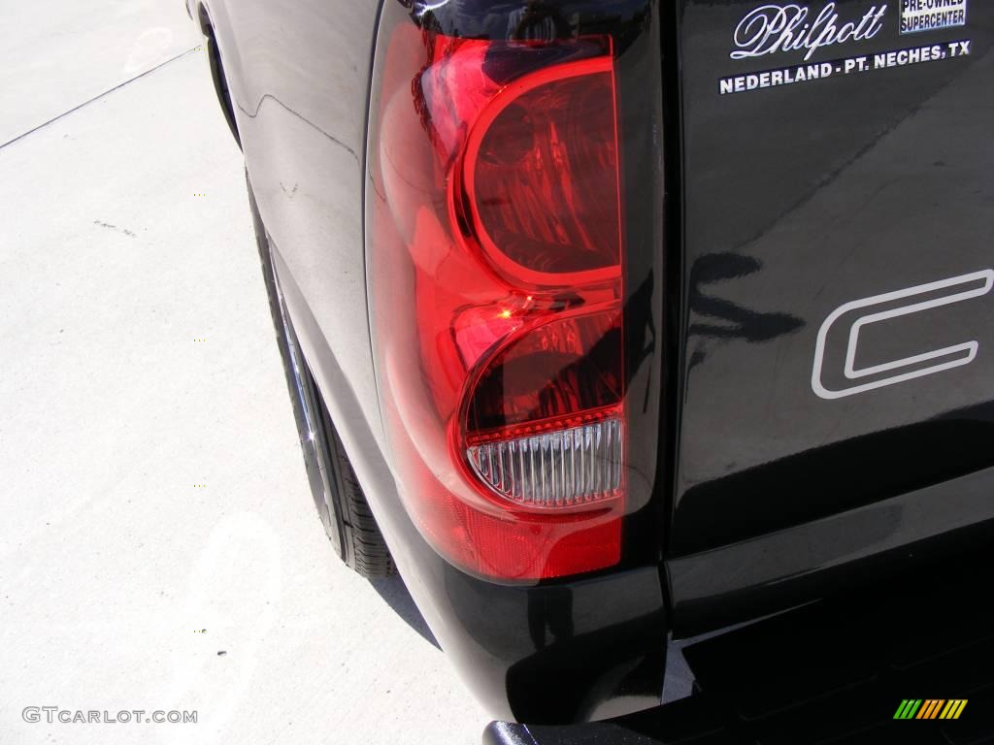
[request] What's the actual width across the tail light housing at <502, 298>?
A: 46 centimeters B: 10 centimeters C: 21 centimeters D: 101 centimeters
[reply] C
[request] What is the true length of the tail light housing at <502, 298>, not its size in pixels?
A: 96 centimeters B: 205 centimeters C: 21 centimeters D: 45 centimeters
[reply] D
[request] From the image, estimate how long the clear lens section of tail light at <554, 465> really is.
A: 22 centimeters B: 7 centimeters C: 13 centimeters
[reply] C
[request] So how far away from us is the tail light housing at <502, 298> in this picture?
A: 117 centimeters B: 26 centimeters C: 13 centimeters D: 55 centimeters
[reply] A
